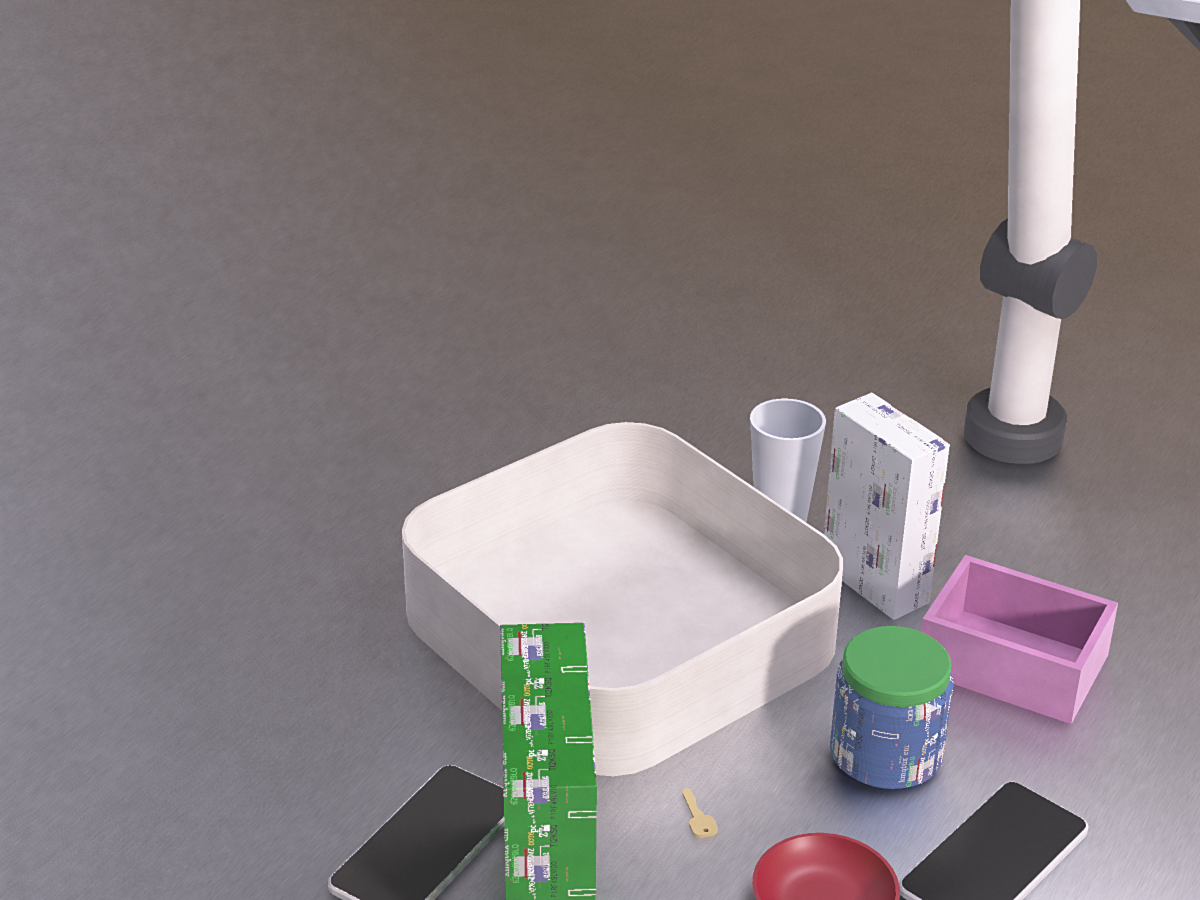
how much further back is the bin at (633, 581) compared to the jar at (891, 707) about 0.26 m
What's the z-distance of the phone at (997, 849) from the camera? about 1.54 m
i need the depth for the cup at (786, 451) about 1.81 m
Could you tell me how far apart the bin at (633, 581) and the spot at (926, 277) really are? about 0.65 m
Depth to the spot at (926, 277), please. about 2.27 m
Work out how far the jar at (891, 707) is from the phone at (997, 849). about 0.13 m
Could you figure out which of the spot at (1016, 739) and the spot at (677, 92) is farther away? the spot at (677, 92)
